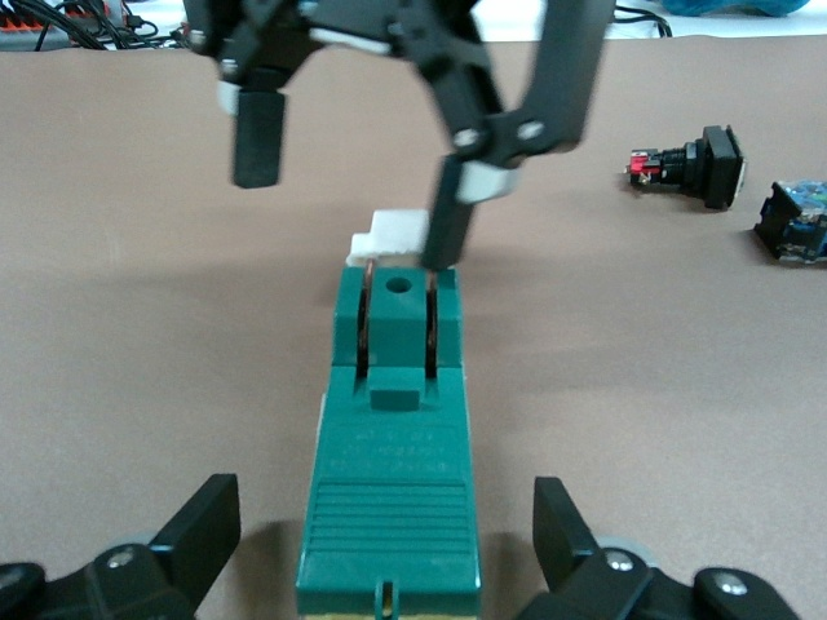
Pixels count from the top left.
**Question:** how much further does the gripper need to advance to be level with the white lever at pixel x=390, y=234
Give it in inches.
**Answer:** 1.5 in

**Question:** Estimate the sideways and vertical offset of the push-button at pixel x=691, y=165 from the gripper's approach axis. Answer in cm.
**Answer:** Right by 18.0 cm, up by 14.2 cm

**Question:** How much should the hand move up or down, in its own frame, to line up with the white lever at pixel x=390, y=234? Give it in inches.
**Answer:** Up by 3.6 in

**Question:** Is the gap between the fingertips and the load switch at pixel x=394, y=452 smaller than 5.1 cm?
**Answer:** Yes

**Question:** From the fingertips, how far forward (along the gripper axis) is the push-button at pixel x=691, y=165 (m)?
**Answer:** 0.156 m

